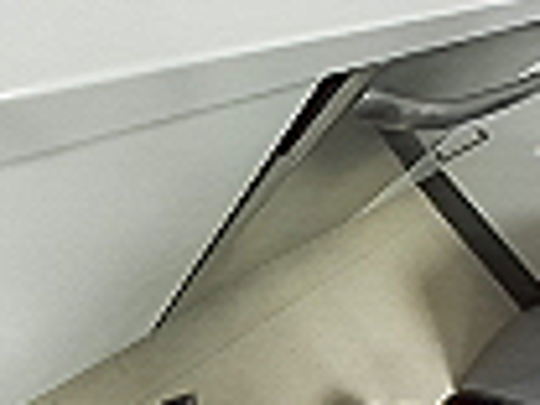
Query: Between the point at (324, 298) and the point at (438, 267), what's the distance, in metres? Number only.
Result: 0.460
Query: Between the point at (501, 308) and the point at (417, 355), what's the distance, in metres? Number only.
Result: 0.413
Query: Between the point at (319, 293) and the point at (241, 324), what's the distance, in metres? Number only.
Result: 0.250
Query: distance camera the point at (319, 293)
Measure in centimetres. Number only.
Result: 126.1
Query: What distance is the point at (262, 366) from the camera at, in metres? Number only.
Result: 1.084
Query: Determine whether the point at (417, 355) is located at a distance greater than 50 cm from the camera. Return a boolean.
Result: true
